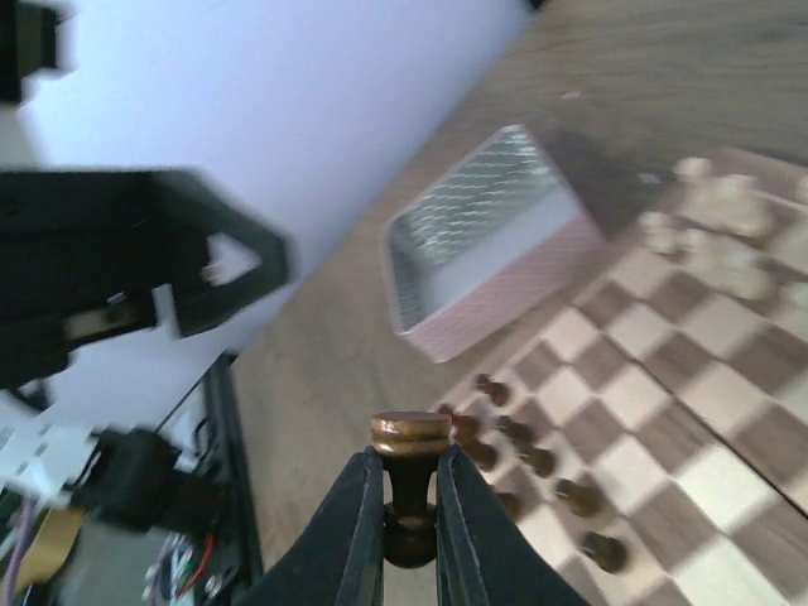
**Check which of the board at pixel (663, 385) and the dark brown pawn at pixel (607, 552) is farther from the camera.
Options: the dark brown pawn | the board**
the board

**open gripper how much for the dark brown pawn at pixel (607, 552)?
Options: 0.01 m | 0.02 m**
0.02 m

